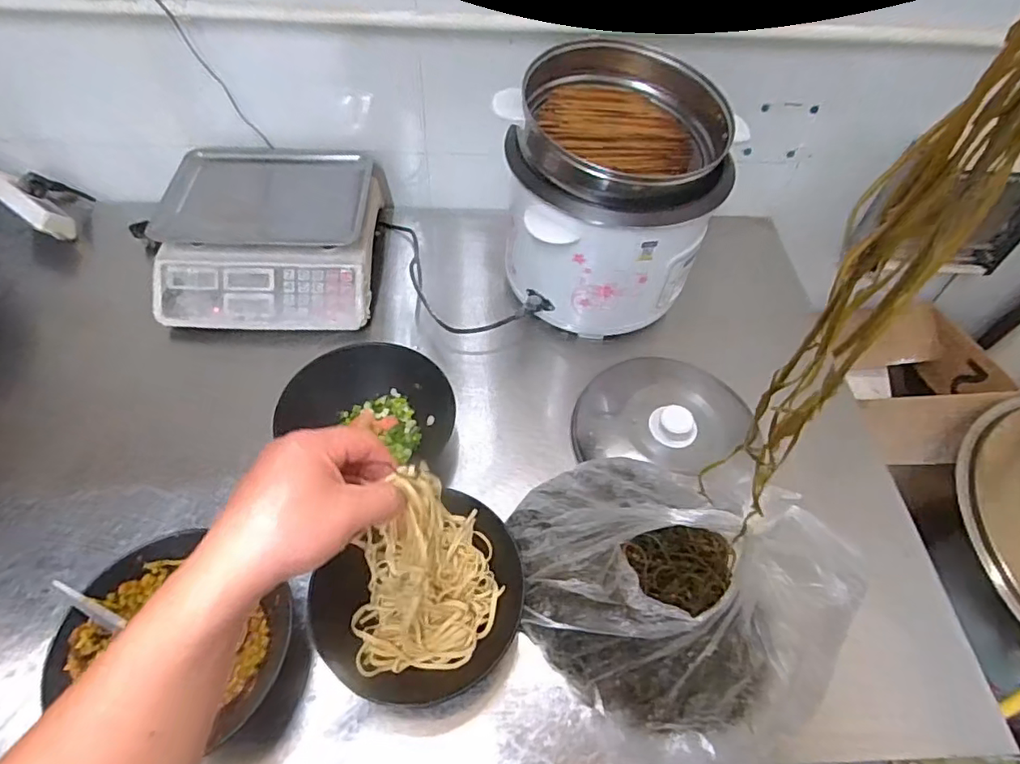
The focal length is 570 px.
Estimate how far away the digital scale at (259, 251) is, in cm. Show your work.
Edges: (130, 230), (375, 230)
Real size ~ 36.0 cm
Apparent size = 375 - 130 = 245 px
Depth = focal length * real size / apparent size = 570 * 36.0 / 245 = 83.8 cm
